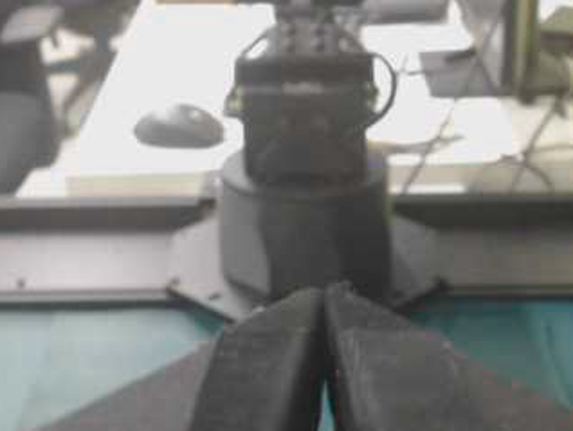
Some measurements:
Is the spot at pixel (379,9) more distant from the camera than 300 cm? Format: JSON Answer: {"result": false}
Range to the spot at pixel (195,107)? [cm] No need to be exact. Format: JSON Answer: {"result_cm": 126}
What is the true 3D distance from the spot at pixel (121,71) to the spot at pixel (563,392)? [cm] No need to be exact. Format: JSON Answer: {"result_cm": 90}
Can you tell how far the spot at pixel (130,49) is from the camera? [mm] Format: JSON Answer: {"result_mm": 1559}
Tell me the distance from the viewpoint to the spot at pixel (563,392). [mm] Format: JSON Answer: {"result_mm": 717}
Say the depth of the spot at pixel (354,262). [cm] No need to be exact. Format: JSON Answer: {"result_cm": 79}
